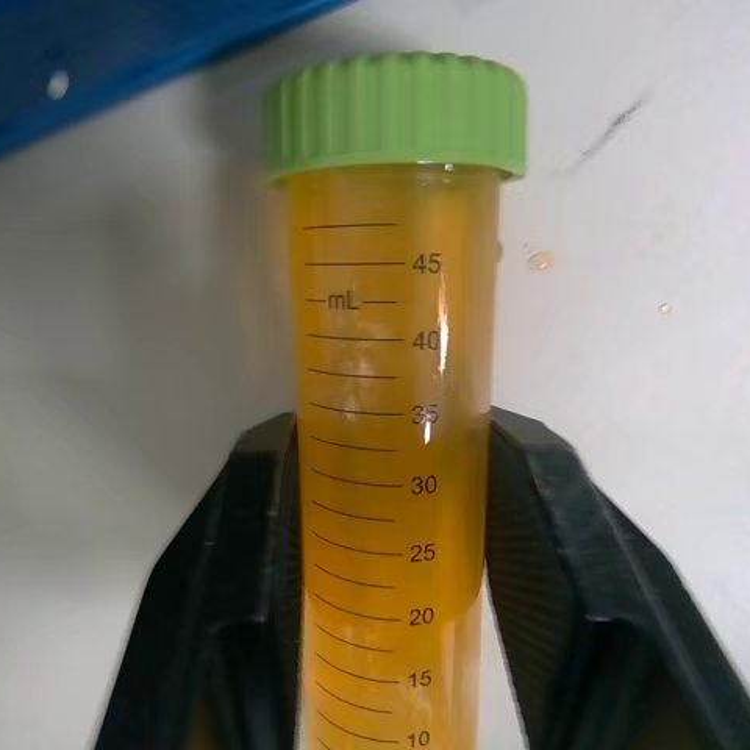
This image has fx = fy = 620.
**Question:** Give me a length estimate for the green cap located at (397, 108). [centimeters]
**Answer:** 3.3 centimeters

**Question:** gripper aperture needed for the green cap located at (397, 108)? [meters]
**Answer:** 0.012 meters

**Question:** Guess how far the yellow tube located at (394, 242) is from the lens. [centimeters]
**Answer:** 7.6 centimeters

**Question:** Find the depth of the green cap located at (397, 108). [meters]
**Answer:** 0.071 meters

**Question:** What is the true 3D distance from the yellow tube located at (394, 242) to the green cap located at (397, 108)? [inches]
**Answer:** 0.6 inches

